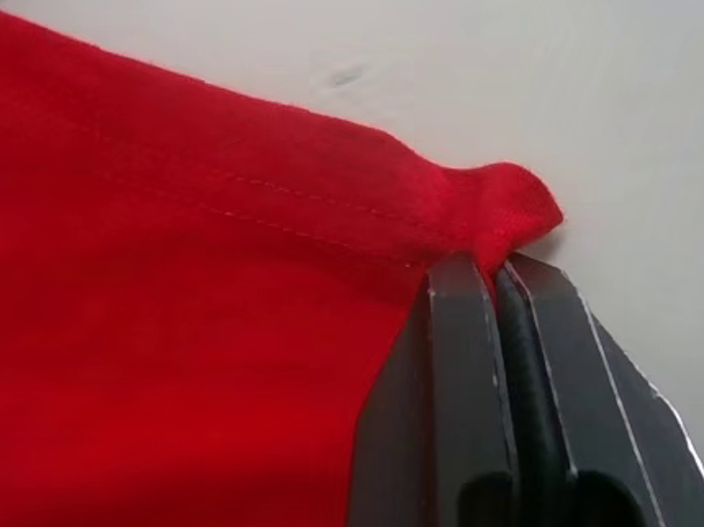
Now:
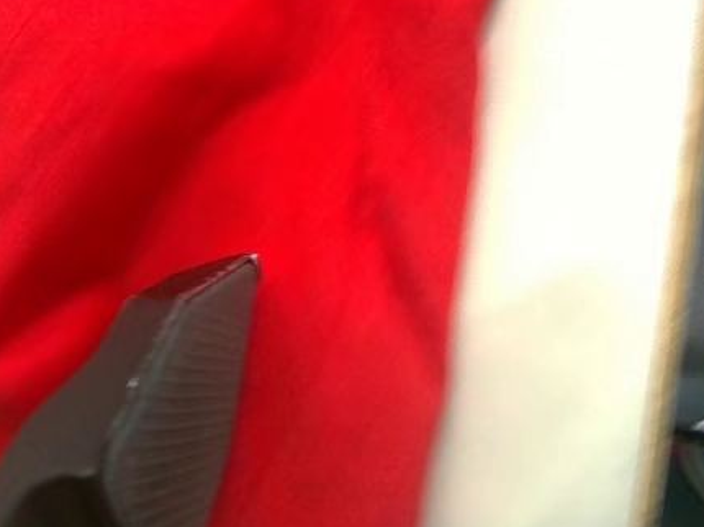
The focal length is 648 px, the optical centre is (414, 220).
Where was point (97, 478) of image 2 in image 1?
on the gripper
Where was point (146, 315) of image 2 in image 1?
on the gripper
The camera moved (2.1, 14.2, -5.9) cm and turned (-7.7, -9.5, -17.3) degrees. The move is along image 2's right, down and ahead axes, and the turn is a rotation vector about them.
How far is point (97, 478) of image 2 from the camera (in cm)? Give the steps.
In image 1: it moves with the camera, so can't triangulate
Depth ≈ 5.6 cm
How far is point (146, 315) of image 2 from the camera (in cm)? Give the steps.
In image 1: it moves with the camera, so can't triangulate
Depth ≈ 7.2 cm
